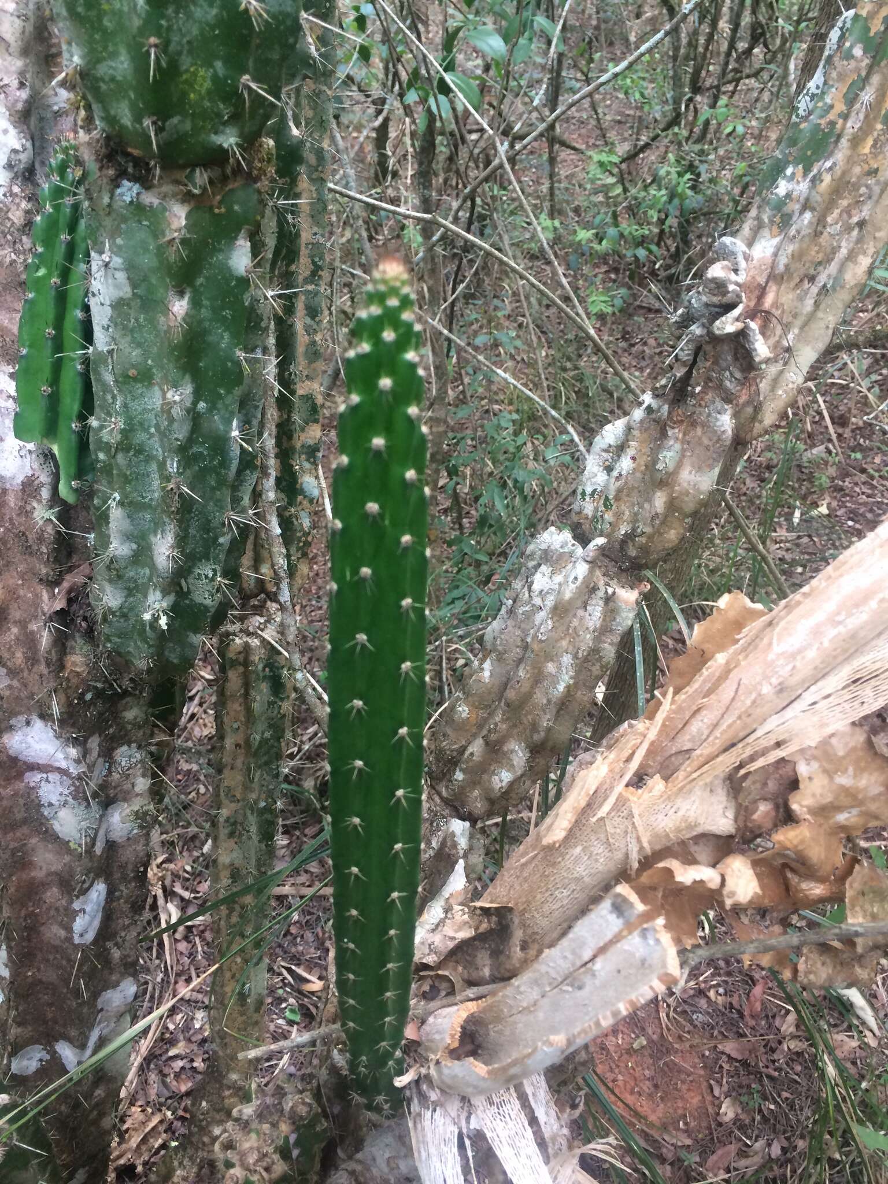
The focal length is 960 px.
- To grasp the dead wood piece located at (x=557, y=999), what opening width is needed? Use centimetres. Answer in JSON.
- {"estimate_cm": 5.1}
